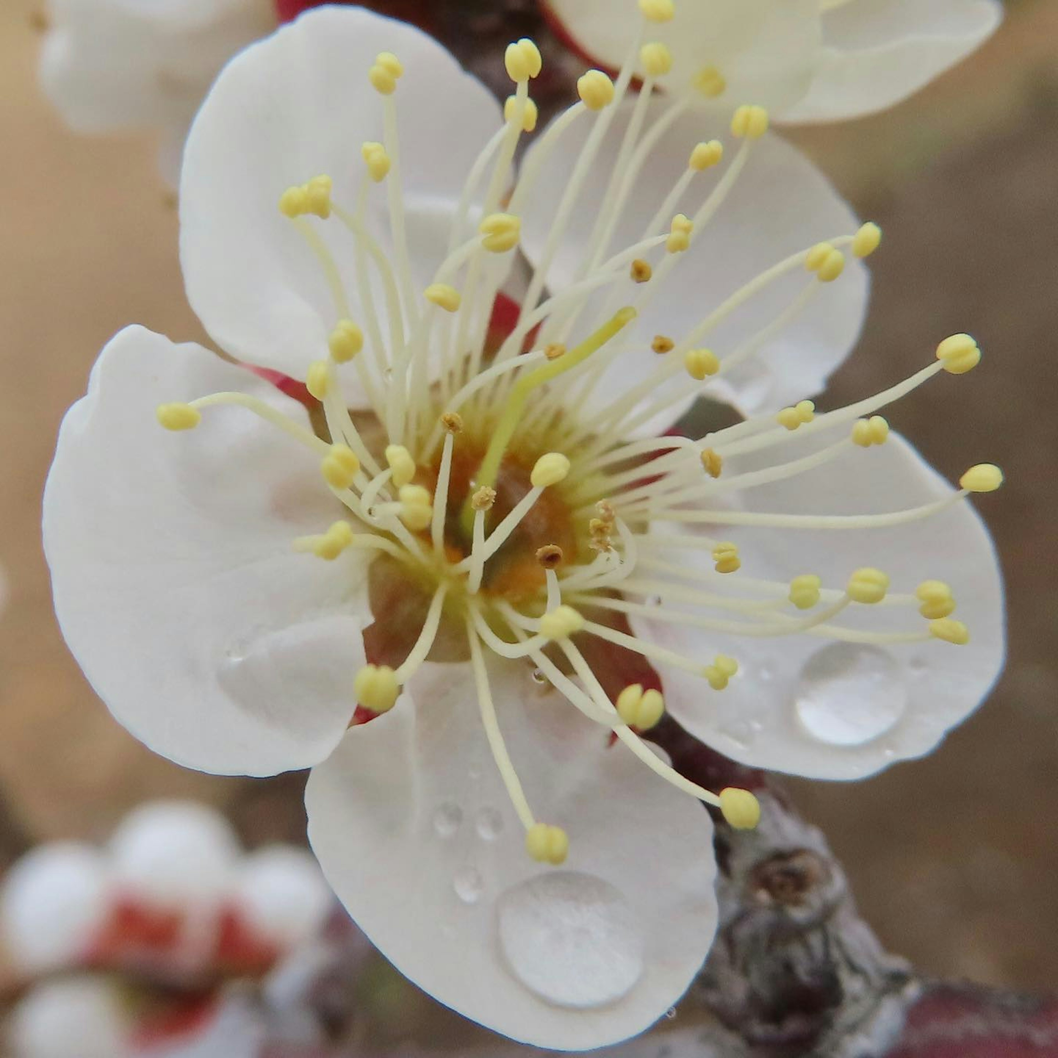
**Guess how far the spot at column 116, row 407 is from the lens.**
3.9 cm

**How much distance separates the camera from the flower petal at pixel column 199, row 565?**
4.1 cm

**does the small water bead at pixel column 571, row 939 exceed 2.1 cm in distance from the camera
True or false?**
true

**Q: distance between the small water bead at pixel column 571, row 939 and the flower petal at pixel column 199, row 565?**
1.3 cm

**Looking at this photo, what's the depth of the spot at column 176, row 747?**
3.8 cm

**depth from camera for the spot at column 124, row 545**
3.9 cm

**Give me the range from the camera to the spot at column 379, row 767.**
4.2 cm

